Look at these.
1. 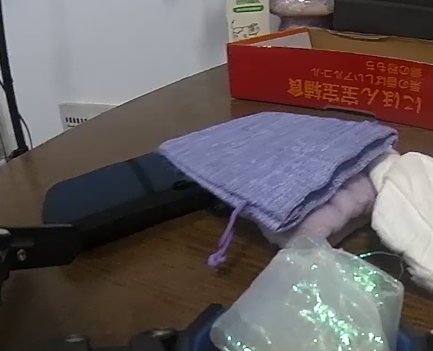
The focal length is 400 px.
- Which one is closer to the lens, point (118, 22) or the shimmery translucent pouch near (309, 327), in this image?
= shimmery translucent pouch near (309, 327)
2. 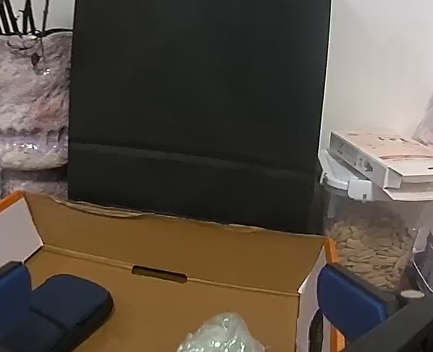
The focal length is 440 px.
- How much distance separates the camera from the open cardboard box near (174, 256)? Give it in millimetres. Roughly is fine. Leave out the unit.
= 430
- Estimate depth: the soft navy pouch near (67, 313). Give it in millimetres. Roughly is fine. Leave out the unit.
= 324
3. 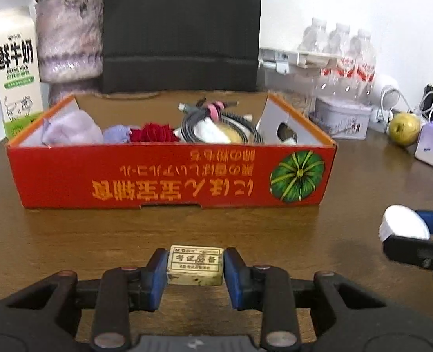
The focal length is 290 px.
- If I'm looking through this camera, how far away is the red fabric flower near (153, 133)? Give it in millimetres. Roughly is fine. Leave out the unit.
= 303
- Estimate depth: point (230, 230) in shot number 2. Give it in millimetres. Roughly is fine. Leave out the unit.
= 407
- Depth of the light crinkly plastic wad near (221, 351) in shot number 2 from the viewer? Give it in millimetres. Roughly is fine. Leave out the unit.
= 274
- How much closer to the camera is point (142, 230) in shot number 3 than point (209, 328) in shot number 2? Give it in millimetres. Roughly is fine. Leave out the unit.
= 43
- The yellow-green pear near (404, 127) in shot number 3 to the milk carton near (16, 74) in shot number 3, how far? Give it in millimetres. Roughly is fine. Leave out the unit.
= 697
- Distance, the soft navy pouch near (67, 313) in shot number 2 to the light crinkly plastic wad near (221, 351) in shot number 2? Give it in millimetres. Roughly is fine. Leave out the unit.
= 132
